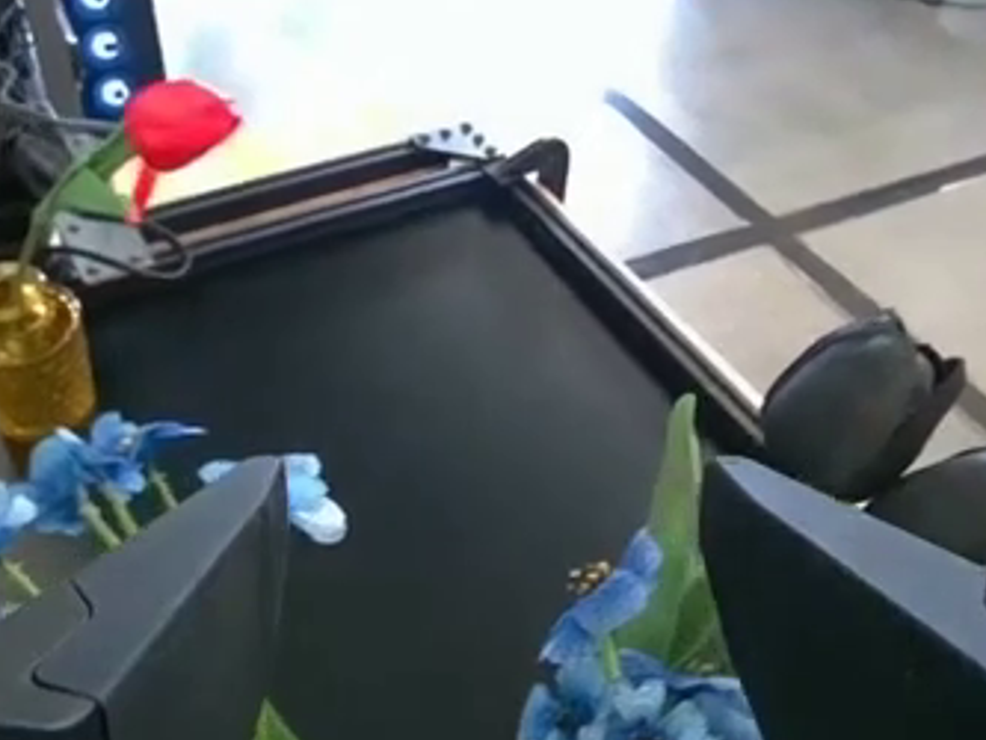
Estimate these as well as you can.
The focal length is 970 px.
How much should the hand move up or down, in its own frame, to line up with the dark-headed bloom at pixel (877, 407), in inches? In gripper coordinates, the vertical correction needed to align with the dark-headed bloom at pixel (877, 407) is 1.3 inches down.
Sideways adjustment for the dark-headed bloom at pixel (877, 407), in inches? Roughly 3.6 inches right for the dark-headed bloom at pixel (877, 407).
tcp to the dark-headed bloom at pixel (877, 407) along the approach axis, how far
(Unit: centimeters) 10.3 centimeters along the approach axis.
